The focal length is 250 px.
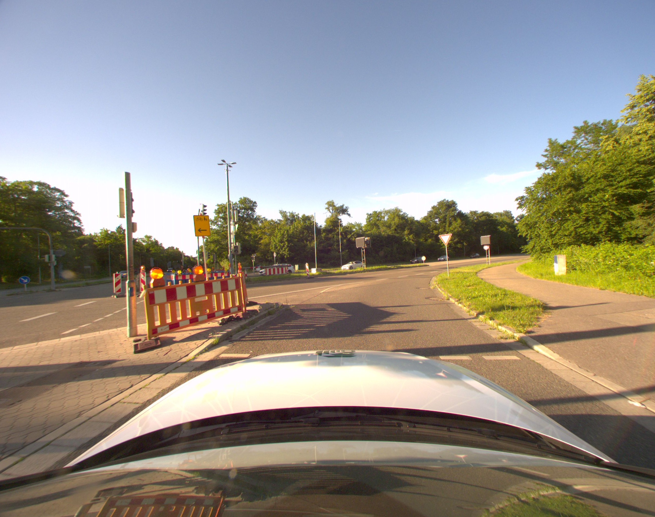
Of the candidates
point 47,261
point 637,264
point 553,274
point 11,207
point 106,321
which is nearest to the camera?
point 106,321

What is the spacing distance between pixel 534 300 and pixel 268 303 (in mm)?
8041

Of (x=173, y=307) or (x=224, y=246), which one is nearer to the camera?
(x=173, y=307)

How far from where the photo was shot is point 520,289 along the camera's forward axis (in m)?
9.34

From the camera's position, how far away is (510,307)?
633 centimetres

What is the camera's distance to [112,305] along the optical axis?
403 inches

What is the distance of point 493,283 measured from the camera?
11.7 m

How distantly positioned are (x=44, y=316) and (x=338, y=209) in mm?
70615

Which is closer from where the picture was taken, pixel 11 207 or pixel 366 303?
pixel 366 303

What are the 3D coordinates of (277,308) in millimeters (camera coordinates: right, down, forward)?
(-1674, 1569, 7571)

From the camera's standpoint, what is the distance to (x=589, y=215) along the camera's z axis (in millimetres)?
16582

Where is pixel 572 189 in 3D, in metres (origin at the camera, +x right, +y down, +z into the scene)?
(17.66, -4.86, 17.99)

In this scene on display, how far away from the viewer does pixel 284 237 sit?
49.4 m

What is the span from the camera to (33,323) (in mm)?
7188

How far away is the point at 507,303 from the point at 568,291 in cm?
324

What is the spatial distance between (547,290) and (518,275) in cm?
640

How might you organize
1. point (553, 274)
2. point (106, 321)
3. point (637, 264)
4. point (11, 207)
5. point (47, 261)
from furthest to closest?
point (11, 207) > point (47, 261) > point (553, 274) > point (637, 264) > point (106, 321)

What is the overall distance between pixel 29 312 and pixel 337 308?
12.1 metres

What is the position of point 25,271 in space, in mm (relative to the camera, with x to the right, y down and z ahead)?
(-56381, 2564, 45073)

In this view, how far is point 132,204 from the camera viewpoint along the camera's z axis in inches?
208

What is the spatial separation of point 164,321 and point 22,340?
2.60 meters

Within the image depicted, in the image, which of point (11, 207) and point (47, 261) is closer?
point (47, 261)

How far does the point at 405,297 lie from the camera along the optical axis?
925 cm
